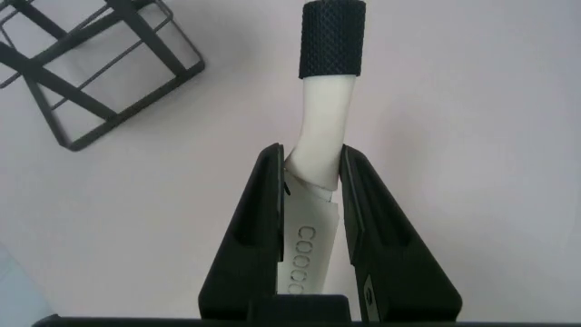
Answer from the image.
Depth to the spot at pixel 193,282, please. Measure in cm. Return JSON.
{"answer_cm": 24.8}
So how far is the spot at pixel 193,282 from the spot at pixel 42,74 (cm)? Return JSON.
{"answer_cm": 19.8}
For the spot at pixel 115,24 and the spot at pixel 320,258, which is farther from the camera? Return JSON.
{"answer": "spot at pixel 115,24"}
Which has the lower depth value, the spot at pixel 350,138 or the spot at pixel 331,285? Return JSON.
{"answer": "spot at pixel 331,285"}
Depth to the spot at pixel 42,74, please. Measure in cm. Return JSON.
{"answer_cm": 22.4}
